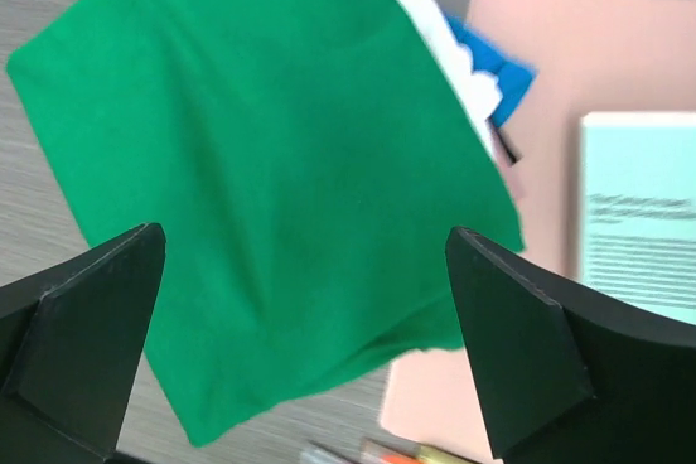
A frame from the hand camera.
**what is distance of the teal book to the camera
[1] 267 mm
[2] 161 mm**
[1]

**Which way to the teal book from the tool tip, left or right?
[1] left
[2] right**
[2]

